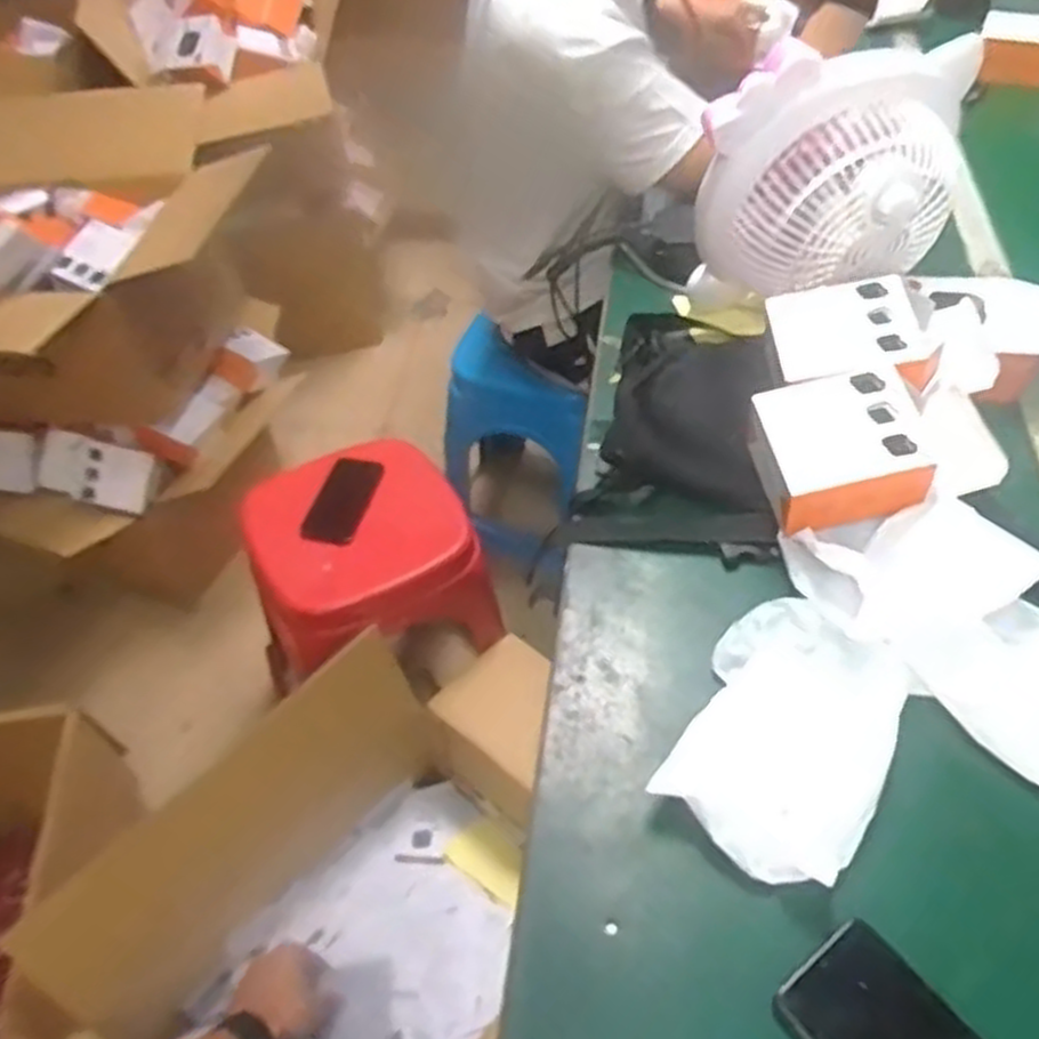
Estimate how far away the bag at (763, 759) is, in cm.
58.3
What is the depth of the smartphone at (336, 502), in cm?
115.5
